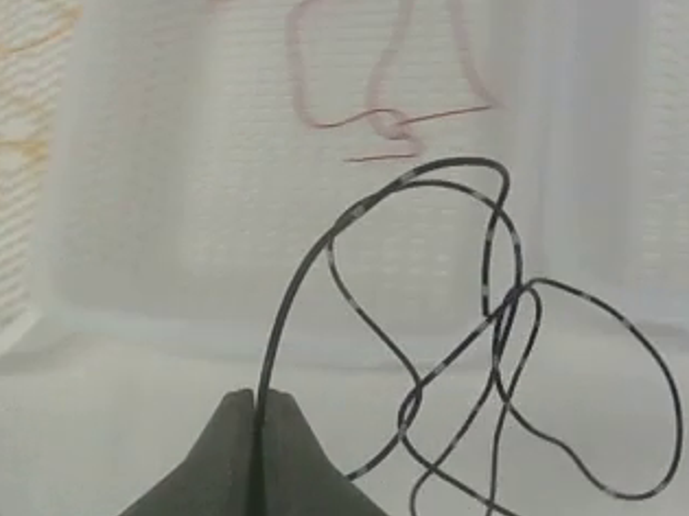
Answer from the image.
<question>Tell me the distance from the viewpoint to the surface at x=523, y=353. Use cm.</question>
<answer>roughly 49.5cm</answer>
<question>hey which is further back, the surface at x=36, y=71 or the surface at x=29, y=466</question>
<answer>the surface at x=36, y=71</answer>
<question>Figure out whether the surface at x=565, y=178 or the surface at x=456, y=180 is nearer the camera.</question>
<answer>the surface at x=565, y=178</answer>
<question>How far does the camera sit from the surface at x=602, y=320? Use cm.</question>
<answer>roughly 49.2cm</answer>
